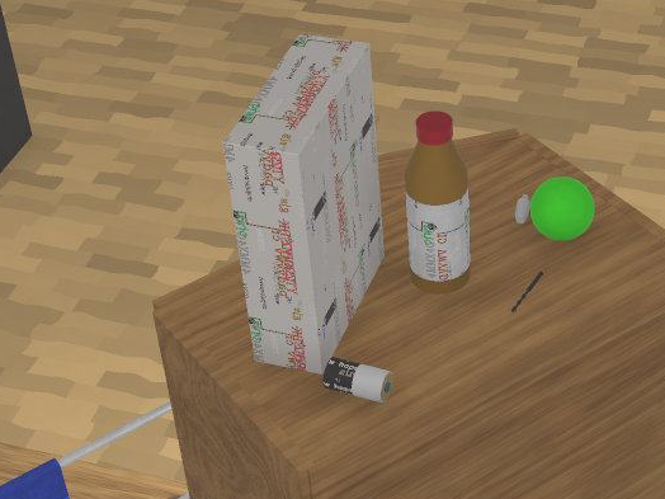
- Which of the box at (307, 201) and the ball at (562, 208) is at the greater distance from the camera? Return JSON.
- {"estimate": "ball"}
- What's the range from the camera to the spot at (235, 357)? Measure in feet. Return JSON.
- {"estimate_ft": 4.2}
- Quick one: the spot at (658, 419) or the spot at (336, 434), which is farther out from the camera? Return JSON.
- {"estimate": "spot at (658, 419)"}
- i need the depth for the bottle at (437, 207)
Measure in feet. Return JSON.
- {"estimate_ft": 4.1}
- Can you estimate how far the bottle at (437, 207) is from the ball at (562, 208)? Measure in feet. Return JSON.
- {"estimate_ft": 0.4}
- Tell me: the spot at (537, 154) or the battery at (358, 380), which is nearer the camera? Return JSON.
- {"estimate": "battery at (358, 380)"}
